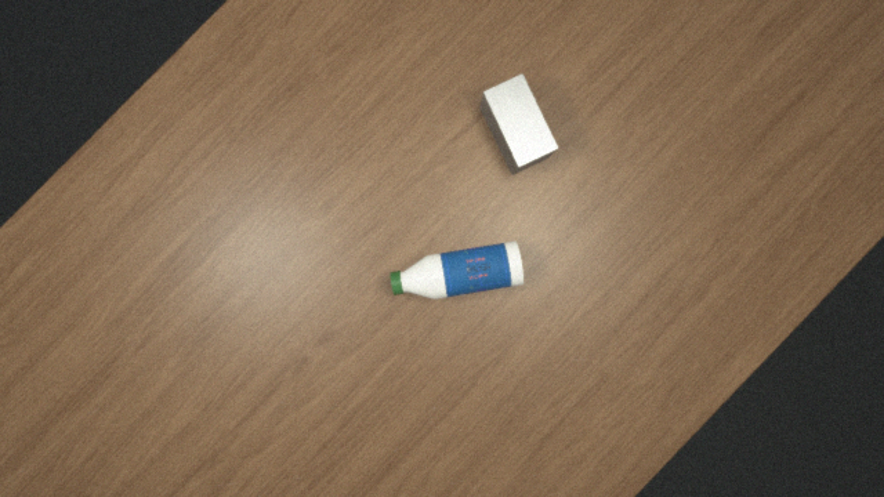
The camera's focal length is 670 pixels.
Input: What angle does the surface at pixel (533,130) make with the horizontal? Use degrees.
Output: 0 degrees
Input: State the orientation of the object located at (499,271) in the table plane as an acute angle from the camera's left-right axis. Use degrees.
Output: 9 degrees
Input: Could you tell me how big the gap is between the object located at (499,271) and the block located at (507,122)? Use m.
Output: 0.087 m
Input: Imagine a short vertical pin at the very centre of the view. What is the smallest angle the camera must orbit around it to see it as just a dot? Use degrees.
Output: 2 degrees
